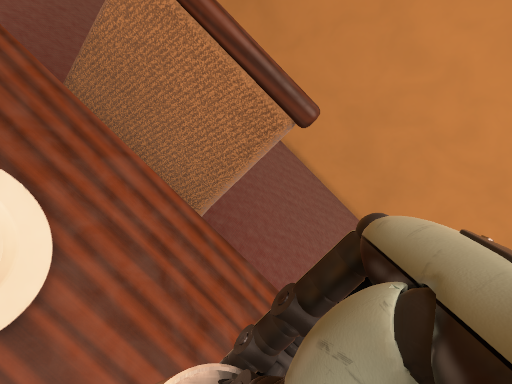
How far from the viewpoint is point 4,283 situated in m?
0.426

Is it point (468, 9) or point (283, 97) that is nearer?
point (283, 97)

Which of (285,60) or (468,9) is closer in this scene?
(468,9)

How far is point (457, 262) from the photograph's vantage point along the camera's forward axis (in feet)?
0.240

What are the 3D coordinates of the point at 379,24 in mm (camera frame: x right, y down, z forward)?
(782, -1061, 2402)

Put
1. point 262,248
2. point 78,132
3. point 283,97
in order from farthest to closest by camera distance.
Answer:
1. point 262,248
2. point 283,97
3. point 78,132

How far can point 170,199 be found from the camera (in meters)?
0.698

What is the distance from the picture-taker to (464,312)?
63 millimetres

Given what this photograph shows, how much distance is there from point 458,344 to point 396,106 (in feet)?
9.043

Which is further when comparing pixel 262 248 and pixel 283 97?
pixel 262 248

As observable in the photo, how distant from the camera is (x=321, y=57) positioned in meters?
2.599

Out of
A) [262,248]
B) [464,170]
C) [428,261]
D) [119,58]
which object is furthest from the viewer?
[464,170]

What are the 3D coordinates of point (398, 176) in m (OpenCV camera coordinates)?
(1.050, -0.114, 2.794)

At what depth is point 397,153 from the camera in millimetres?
2722

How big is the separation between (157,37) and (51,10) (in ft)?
5.574

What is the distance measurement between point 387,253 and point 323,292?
35mm

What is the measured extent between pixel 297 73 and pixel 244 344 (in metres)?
2.735

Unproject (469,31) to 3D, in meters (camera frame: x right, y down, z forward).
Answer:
(1.277, -0.960, 2.268)

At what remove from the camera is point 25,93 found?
2.042 feet

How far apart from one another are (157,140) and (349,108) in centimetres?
207.5

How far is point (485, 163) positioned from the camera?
2565 millimetres

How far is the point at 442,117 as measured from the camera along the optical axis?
2.524 metres

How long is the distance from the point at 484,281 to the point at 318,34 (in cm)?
272.4
